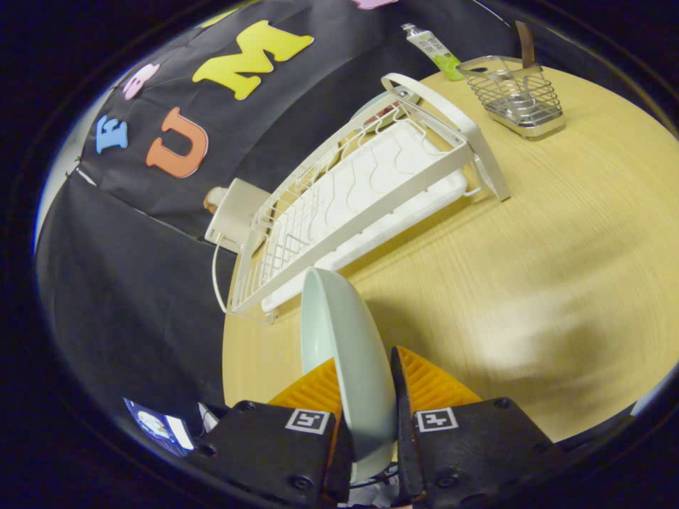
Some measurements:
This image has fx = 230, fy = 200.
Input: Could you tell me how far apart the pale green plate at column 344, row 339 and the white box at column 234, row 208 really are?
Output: ~0.554 m.
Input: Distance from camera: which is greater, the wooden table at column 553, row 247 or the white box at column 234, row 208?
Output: The white box.
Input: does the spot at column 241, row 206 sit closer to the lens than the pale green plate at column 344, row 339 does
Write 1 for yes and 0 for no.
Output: 0
